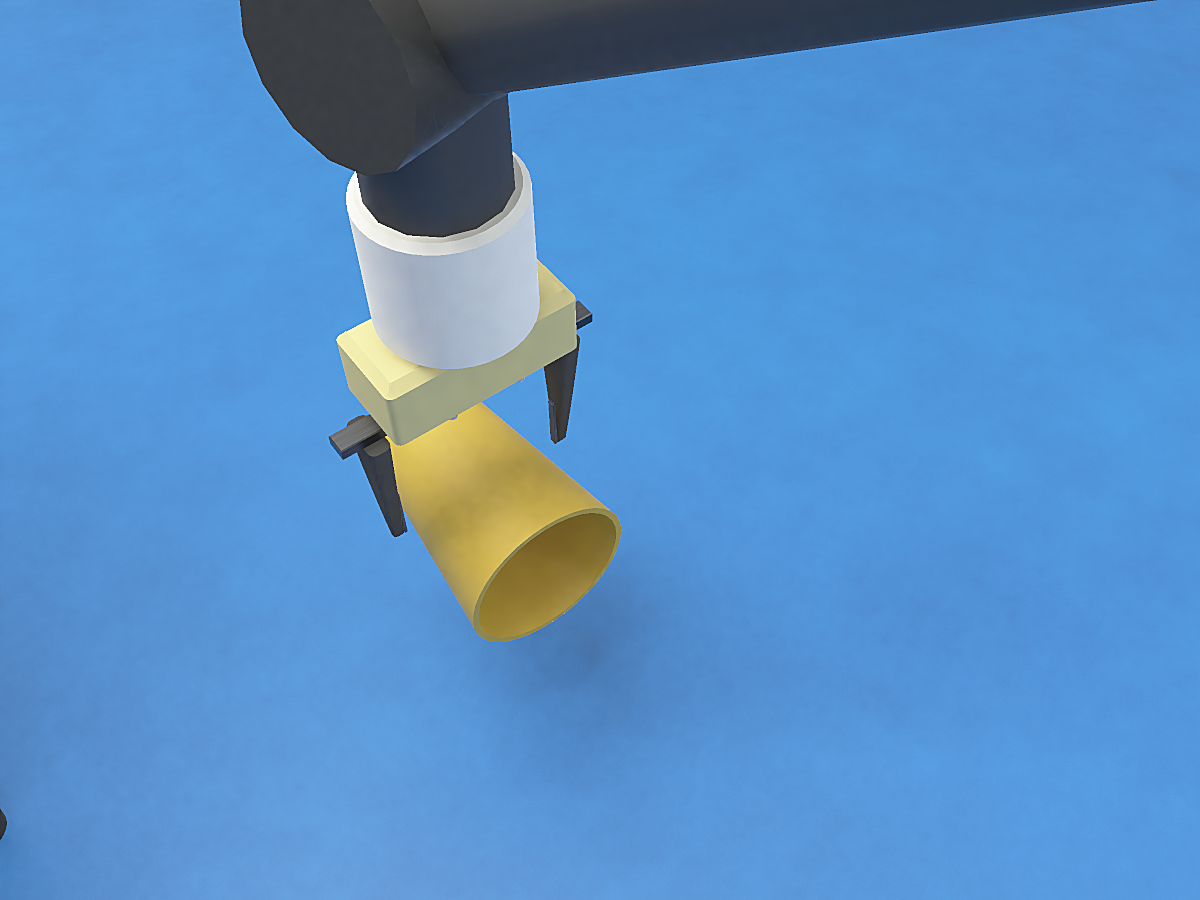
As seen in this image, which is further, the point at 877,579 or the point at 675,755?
the point at 877,579

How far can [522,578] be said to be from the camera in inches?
24.80

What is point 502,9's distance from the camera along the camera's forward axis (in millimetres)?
343

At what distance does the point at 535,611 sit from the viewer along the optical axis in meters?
0.620

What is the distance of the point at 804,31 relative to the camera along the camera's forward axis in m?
0.301

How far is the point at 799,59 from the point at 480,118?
2.665 feet

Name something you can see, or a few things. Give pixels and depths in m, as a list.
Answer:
- cup [495, 512]: 0.565 m

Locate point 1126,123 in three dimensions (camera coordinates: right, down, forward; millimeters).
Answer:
(439, -272, 1055)

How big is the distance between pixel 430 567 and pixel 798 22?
50.6cm

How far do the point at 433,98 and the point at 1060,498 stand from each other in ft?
1.742

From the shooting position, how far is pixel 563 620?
0.719 metres

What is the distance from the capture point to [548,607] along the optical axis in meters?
0.622

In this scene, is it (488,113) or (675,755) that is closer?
(488,113)

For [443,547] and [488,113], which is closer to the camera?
[488,113]

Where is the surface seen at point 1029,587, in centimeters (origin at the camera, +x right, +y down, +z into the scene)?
(24.5, 7.8, 72.1)

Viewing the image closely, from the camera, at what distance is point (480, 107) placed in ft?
1.329

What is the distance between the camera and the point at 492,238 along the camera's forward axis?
0.444 m

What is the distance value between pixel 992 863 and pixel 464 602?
0.283 metres
